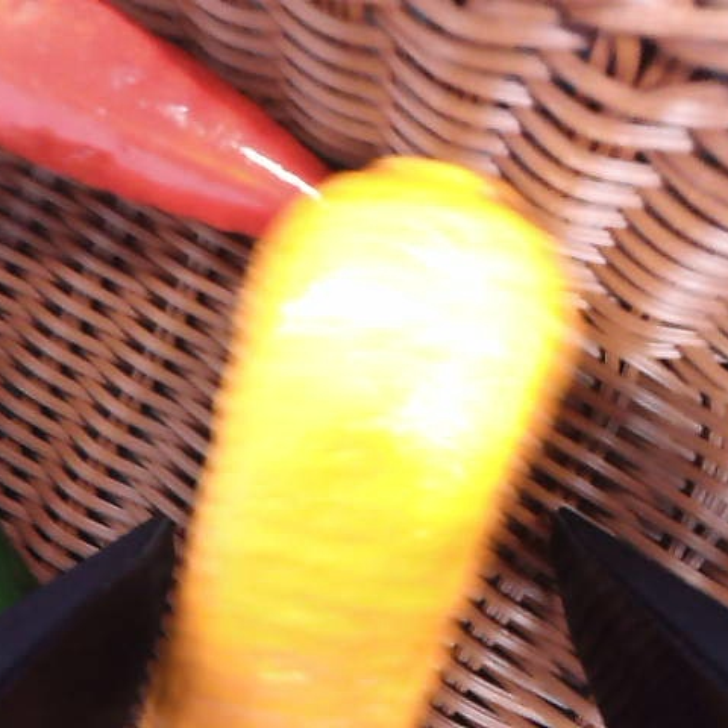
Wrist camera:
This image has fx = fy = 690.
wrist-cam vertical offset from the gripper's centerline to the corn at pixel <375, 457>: 2.8 cm up
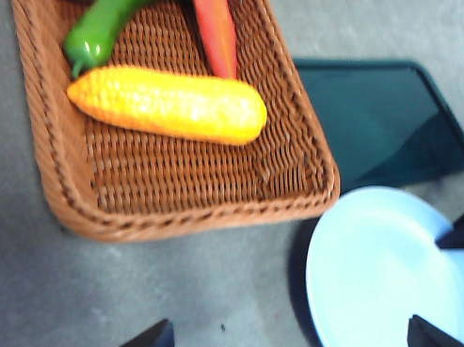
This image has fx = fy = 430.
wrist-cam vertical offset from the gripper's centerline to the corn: 4.6 cm up
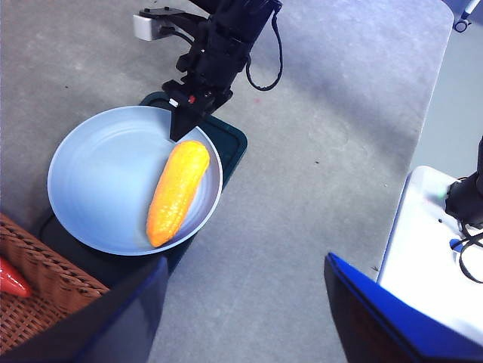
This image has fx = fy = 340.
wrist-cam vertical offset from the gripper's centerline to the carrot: 14.0 cm down
